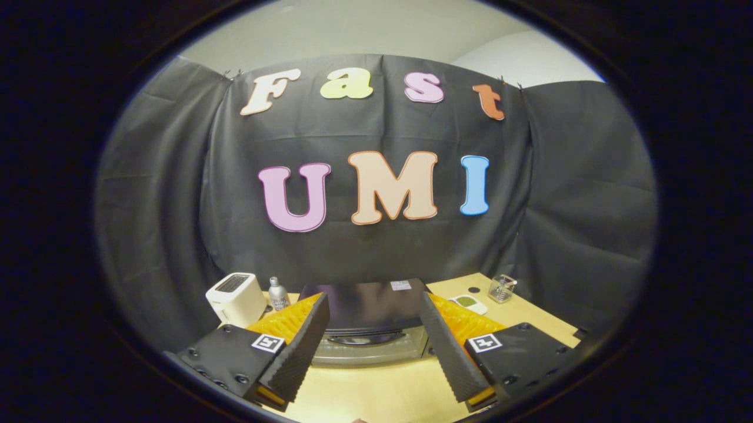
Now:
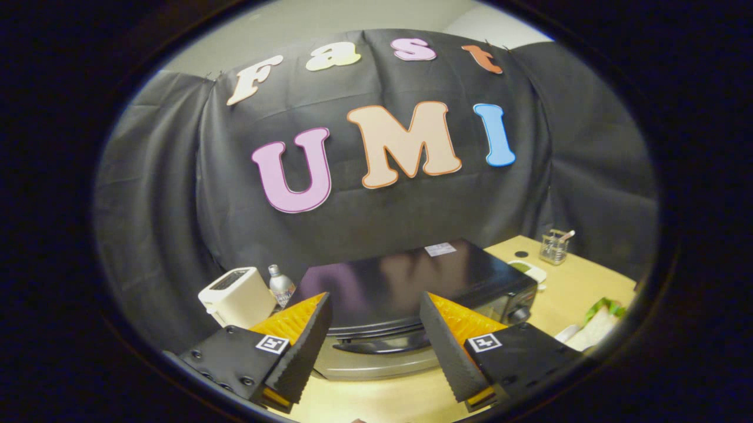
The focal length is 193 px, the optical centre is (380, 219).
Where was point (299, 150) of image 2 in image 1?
[302, 179]
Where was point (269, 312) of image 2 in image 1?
[261, 312]
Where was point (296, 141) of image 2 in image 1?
[301, 171]
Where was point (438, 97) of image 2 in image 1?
[432, 147]
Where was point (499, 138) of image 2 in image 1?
[477, 189]
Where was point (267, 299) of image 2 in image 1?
[262, 302]
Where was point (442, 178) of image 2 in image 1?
[418, 221]
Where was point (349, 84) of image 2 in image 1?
[357, 122]
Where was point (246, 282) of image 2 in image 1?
[248, 287]
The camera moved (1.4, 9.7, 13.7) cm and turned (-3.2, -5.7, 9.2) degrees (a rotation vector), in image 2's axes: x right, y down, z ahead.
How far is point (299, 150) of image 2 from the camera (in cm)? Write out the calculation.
Match in image 1: (302, 179)
Lens distortion: too large to triangulate
Estimated depth ≈ 56.5 cm
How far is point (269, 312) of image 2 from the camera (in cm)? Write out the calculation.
Match in image 1: (261, 312)
Lens distortion: too large to triangulate
Estimated depth ≈ 39.5 cm
